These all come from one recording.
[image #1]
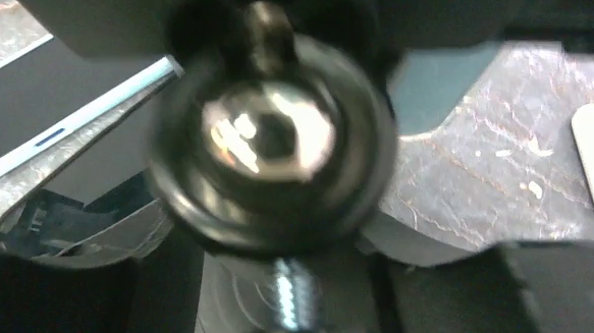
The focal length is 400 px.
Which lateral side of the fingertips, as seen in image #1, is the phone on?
left

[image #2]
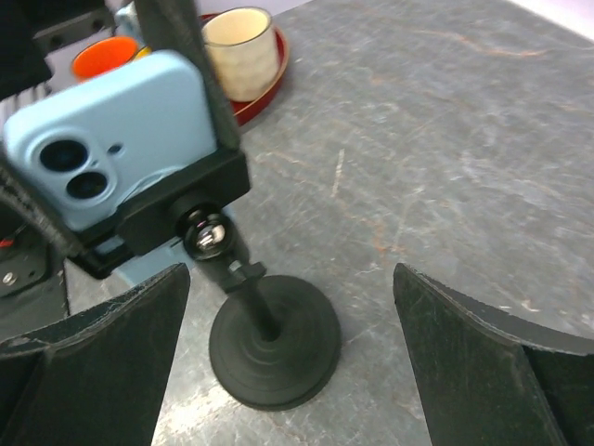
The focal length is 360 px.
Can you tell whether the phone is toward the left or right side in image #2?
left

